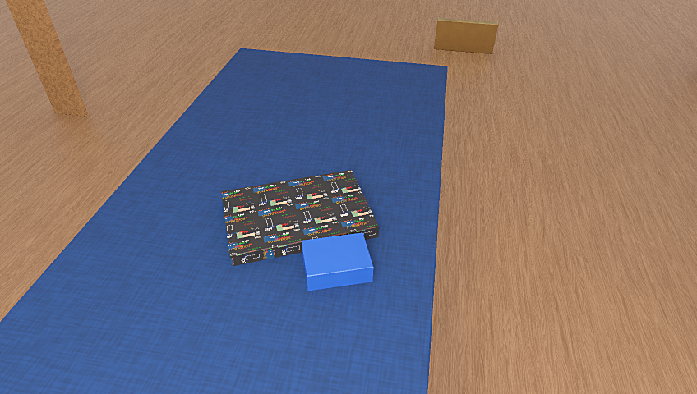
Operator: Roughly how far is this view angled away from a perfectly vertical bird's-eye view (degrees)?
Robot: 50°.
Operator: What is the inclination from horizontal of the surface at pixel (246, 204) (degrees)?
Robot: 0°.
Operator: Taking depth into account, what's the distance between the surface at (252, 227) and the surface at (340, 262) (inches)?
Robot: 6 inches.
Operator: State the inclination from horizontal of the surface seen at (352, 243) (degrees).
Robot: 0°.
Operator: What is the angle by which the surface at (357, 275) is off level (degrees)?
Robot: 90°.
